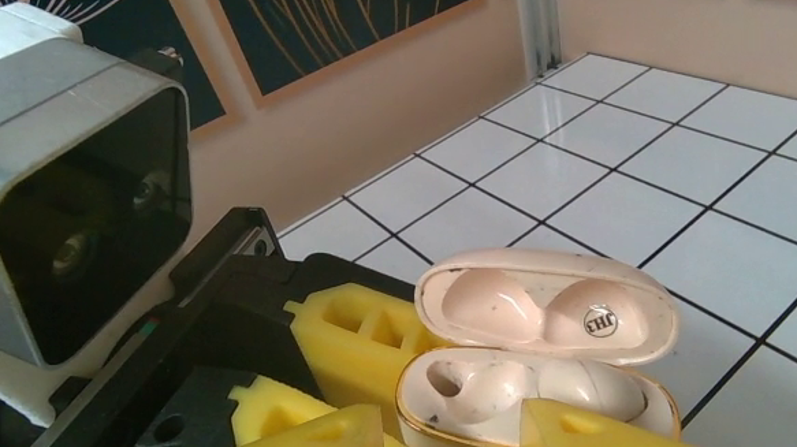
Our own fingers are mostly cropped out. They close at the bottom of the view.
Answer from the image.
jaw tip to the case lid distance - 0.033 meters
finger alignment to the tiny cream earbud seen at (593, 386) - Right: 0.027 meters, then up: 0.003 meters
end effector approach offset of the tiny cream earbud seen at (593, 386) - 0.008 meters
